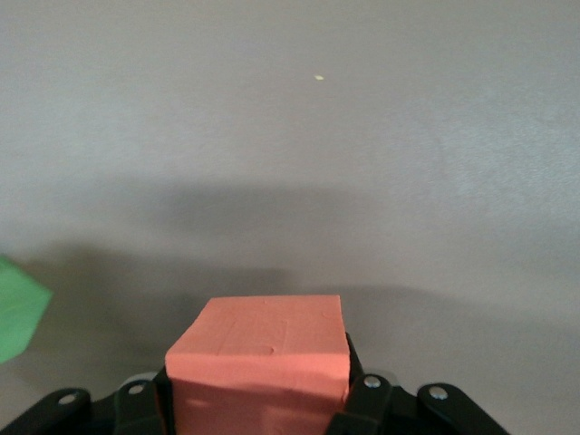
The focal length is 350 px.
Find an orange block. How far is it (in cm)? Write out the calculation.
Location: (260, 364)
Opposite edges: (166, 365), (349, 365)
Size in the image = 349 - 166 = 183 px
Physical size ≈ 6.0 cm
Depth = focal length * physical size / size in the image = 350 * 6.0 / 183 = 11.5 cm
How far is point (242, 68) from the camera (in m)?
0.230
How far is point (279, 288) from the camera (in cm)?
24.0
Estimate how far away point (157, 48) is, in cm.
23.9
